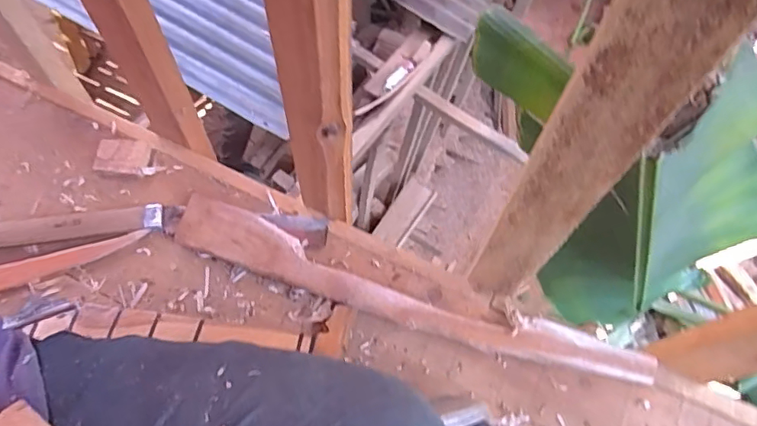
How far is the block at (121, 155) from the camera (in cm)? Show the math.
Endpoints: (95, 154), (150, 159)
Real size ~ 6.5 cm
Apparent size = sqrt((150 - 95)**2 + (159 - 154)**2) = 55 px
Focal length ~ 530 px
Distance = focal length * real size / apparent size = 530 * 6.5 / 55 = 62.6 cm
